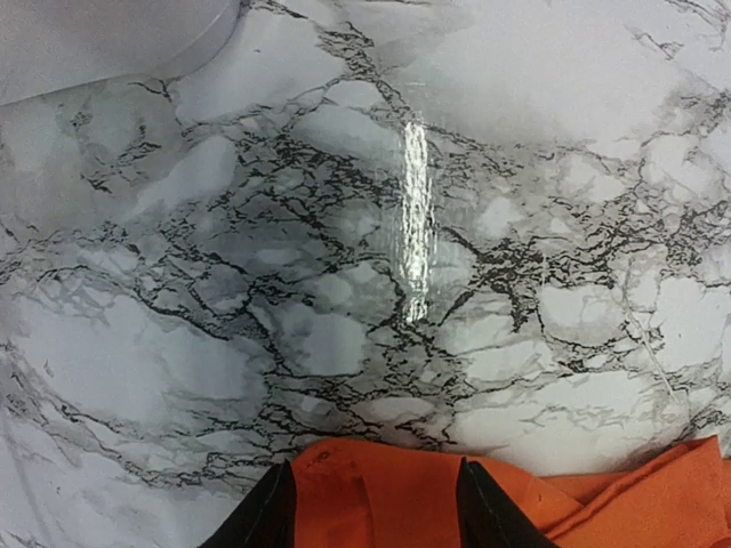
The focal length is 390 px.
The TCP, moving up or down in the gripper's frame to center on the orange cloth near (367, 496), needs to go 2.7 cm down.
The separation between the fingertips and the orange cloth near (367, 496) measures 3.0 cm.
